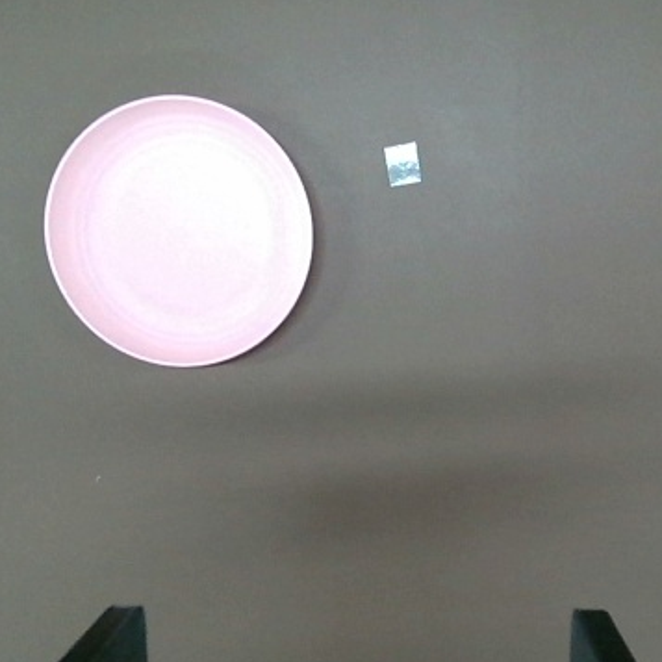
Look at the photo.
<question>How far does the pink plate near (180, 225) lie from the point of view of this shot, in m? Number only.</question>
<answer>0.547</answer>
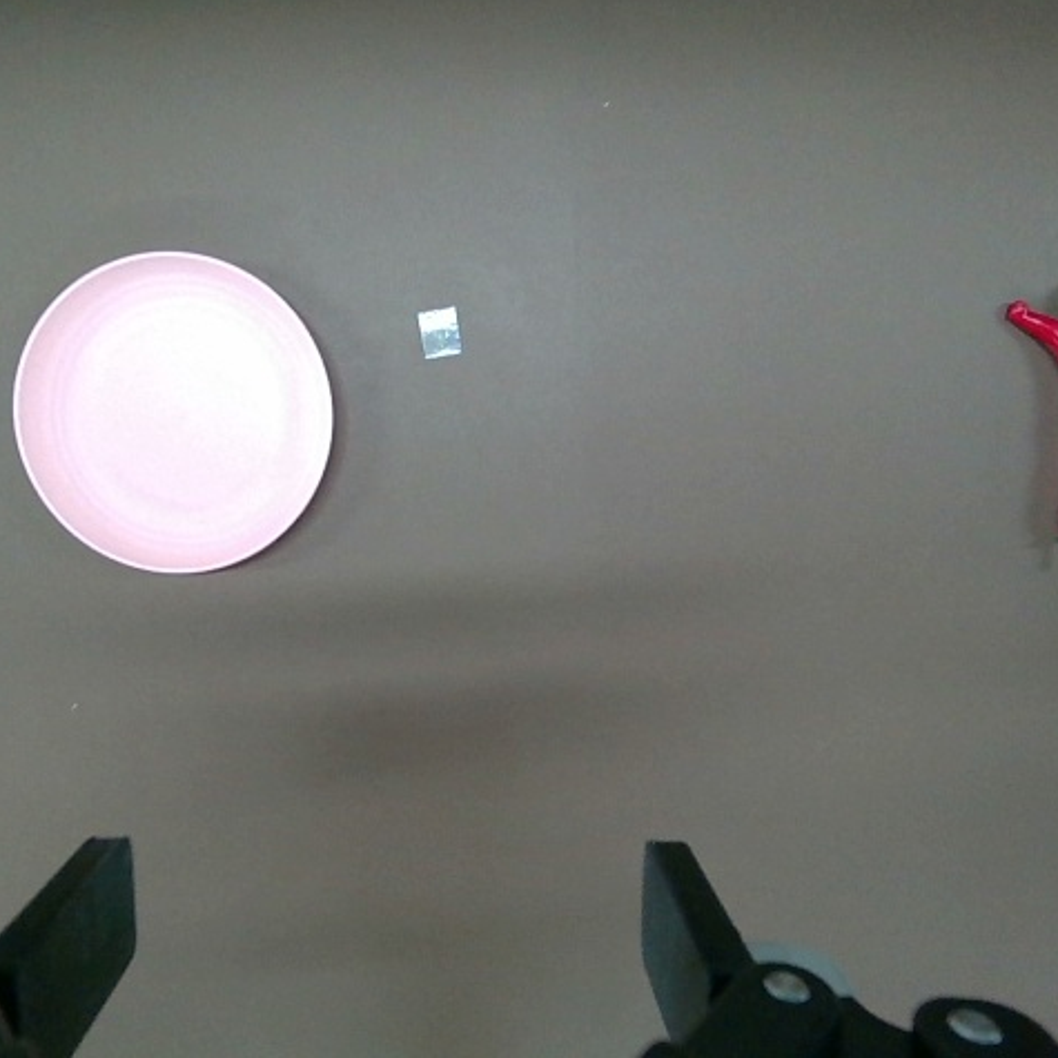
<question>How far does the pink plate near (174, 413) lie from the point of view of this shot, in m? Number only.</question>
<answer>0.553</answer>
